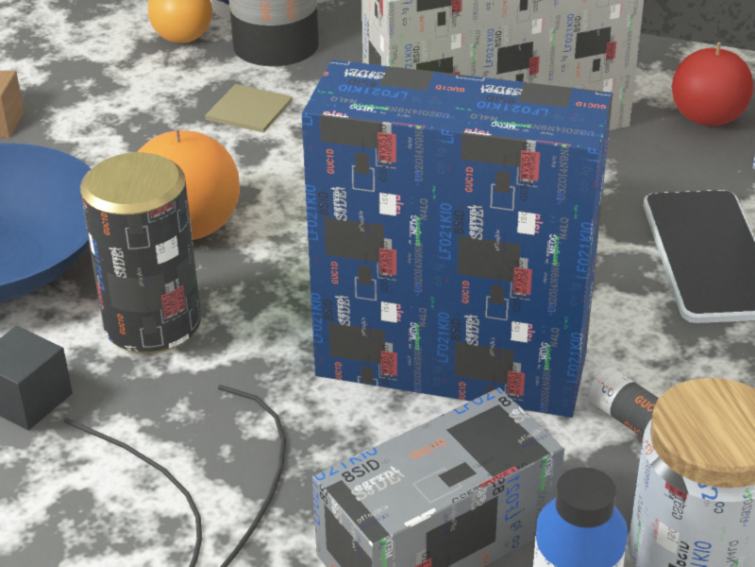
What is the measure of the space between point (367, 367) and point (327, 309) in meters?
0.050

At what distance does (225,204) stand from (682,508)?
42.6 centimetres

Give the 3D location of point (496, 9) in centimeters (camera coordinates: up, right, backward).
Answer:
(20.1, 8.8, -107.4)

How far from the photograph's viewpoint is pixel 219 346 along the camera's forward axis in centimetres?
98.0

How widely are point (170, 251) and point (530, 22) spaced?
0.343 metres

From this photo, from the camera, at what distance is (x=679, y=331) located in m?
0.986

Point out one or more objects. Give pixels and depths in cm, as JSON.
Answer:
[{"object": "block", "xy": [31, 377], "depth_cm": 90.2}, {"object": "can", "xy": [142, 251], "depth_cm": 91.7}]

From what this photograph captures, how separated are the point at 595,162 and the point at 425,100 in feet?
0.349

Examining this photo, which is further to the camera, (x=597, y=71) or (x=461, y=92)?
(x=597, y=71)

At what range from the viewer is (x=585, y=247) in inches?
32.97

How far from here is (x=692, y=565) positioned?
78.1 centimetres

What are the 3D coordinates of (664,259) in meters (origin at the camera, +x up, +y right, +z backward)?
(0.017, 0.204, -1.037)

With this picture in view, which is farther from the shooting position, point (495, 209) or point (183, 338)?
point (183, 338)

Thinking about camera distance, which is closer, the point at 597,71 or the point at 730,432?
the point at 730,432

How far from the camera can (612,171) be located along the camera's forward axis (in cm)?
113.6

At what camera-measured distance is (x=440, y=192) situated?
33.03 inches

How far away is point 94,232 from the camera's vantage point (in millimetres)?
920

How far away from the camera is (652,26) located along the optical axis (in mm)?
1516
